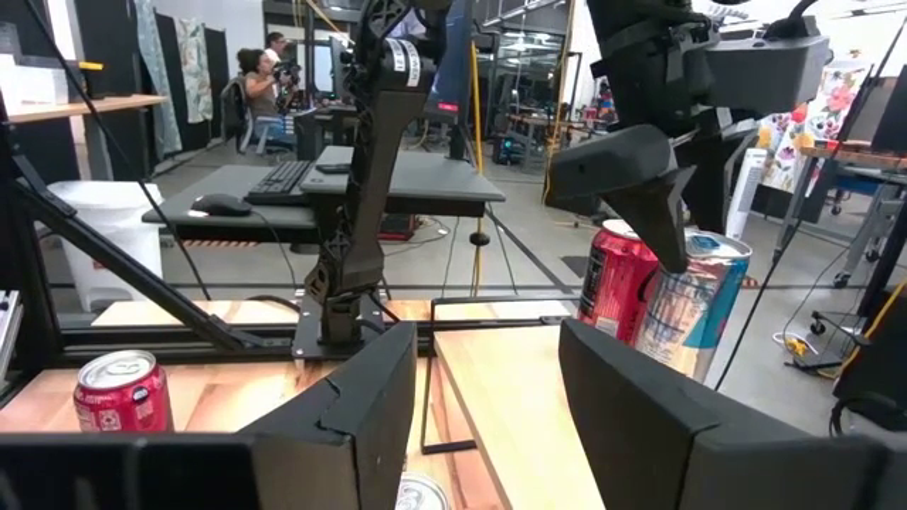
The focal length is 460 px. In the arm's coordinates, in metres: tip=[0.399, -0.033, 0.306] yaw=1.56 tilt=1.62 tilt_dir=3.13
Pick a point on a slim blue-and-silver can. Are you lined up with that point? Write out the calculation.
Slim blue-and-silver can: at (690, 308)
Where the gripper would land if lowered vertically: below the image
Gap right in the image ≈ 0.161 m
Gap up in the image ≈ 0.188 m
Image right, in the arm's axes = (cos(yaw), sin(yaw)) = (cos(1.56), sin(1.56)) = (0.011, 1.000)
Image up, in the arm's axes = (-sin(yaw), cos(yaw)) = (-1.000, 0.011)
Move = gap right * image right + gap up * image up = 0.161 * (0.011, 1.000) + 0.188 * (-1.000, 0.011) = (-0.186, 0.163) m
Goal = tip + move = (0.399, -0.033) + (-0.186, 0.163) = (0.213, 0.130) m
Distance to move = sqrt((-0.186)^2 + 0.163^2) = 0.247 m
Lined up (within 0.02 m)? 0.247 >= 0.02, so no
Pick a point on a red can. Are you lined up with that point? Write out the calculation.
Red can: at (618, 281)
Where the gripper would land if lowered vertically: below the image
Gap right in the image ≈ 0.137 m
Gap up in the image ≈ 0.256 m
Image right, in the arm's axes = (cos(yaw), sin(yaw)) = (cos(1.56), sin(1.56)) = (0.011, 1.000)
Image up, in the arm's axes = (-sin(yaw), cos(yaw)) = (-1.000, 0.011)
Move = gap right * image right + gap up * image up = 0.137 * (0.011, 1.000) + 0.256 * (-1.000, 0.011) = (-0.254, 0.140) m
Goal = tip + move = (0.399, -0.033) + (-0.254, 0.140) = (0.145, 0.107) m
Distance to move = sqrt((-0.254)^2 + 0.140^2) = 0.290 m
Lined up (within 0.02 m)? 0.290 >= 0.02, so no
